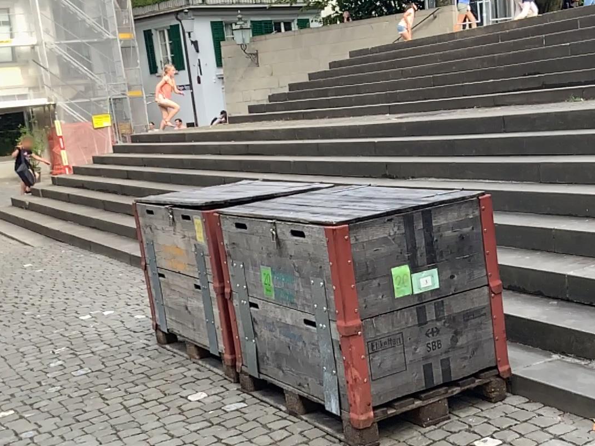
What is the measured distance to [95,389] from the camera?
4769 mm

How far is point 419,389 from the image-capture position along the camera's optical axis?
12.0 ft

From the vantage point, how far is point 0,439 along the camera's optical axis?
4.20m

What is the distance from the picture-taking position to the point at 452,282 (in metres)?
3.67

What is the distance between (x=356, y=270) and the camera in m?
3.47

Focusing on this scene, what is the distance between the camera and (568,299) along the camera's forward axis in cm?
441

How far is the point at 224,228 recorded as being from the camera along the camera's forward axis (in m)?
4.33

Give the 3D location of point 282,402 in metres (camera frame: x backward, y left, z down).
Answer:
(-4.19, 0.07, 0.86)

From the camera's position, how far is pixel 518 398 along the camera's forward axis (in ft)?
12.4

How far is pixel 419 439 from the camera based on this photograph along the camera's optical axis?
11.5ft

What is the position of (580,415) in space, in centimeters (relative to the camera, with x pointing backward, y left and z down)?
(-350, -116, 79)
